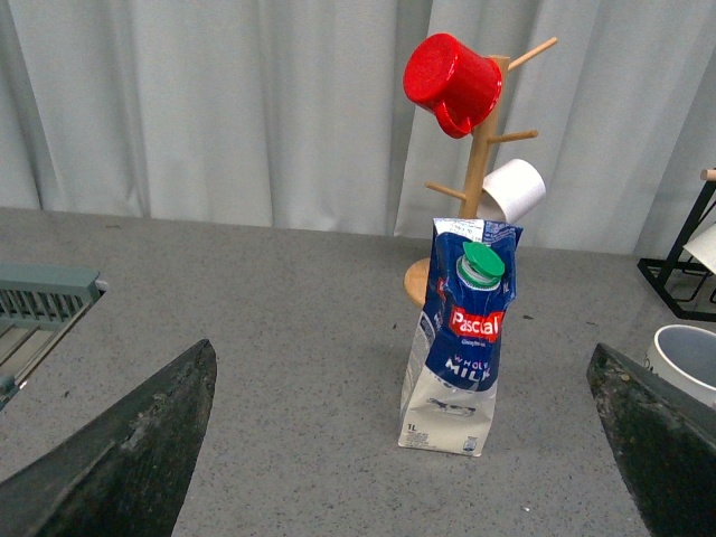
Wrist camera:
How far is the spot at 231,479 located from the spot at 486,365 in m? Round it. 0.23
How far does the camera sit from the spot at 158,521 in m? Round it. 0.08
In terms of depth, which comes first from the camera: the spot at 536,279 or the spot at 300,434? spot at 300,434
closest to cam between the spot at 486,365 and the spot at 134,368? spot at 486,365
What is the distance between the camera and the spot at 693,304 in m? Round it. 0.61
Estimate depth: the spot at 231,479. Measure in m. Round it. 0.37
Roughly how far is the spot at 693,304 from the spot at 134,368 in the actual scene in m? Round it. 0.71
